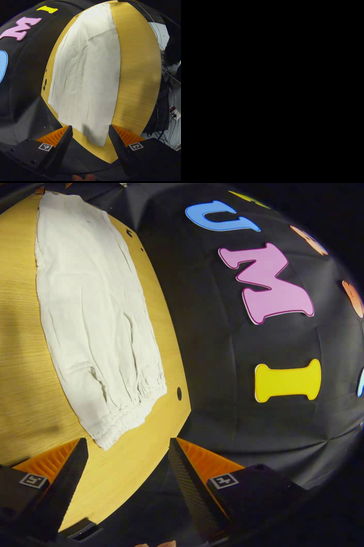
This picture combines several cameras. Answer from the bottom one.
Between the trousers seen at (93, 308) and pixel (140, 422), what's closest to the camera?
Going with the trousers seen at (93, 308).
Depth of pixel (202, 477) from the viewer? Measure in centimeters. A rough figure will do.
The camera is 8cm from pixel (202, 477).
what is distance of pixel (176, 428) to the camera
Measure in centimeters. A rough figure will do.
I'd say 61cm.
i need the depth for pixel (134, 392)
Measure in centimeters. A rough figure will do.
Looks like 32cm.
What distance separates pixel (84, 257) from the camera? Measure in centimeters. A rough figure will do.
Maybe 22cm.
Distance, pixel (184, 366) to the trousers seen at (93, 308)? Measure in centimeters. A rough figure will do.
roughly 67cm
